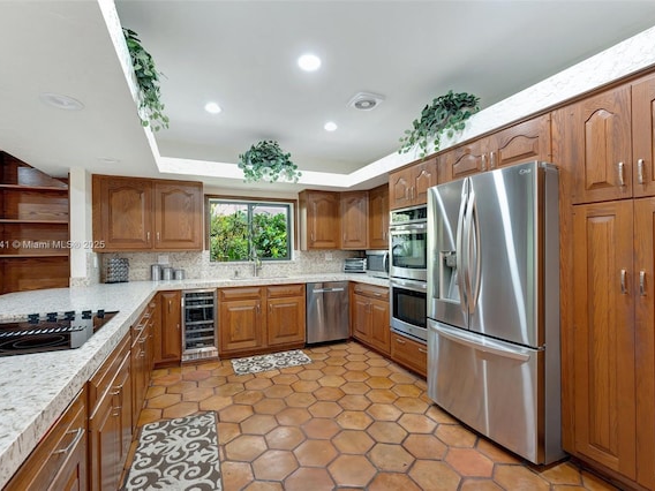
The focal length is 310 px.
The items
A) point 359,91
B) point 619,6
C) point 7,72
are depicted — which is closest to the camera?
point 7,72

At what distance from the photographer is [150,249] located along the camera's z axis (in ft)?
11.7

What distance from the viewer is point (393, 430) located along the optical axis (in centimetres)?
216

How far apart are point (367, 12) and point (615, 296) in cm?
198

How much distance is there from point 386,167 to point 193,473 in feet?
9.95

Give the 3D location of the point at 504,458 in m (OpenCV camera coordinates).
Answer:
(1.07, 1.28, 1.87)

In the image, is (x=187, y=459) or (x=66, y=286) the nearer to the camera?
(x=187, y=459)

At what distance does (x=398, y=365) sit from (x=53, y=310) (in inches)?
116

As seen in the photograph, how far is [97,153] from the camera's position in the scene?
2653mm

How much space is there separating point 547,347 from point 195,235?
355 cm

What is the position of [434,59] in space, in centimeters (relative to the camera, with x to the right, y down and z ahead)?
(73, -127, 212)

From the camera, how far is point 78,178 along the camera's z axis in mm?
3120

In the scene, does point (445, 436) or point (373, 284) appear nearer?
point (445, 436)

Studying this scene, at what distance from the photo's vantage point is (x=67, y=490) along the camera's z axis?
36.3 inches

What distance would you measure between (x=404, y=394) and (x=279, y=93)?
2.75 metres

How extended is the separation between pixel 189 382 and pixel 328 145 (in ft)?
9.98

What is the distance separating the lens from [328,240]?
177 inches

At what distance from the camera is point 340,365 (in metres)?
3.33

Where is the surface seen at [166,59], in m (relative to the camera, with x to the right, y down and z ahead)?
(-1.07, -1.24, 2.06)

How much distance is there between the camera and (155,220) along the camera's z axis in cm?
358

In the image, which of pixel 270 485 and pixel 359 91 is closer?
pixel 270 485

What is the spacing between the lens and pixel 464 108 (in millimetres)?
2377

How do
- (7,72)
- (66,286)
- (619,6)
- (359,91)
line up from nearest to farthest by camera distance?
(7,72) < (619,6) < (359,91) < (66,286)
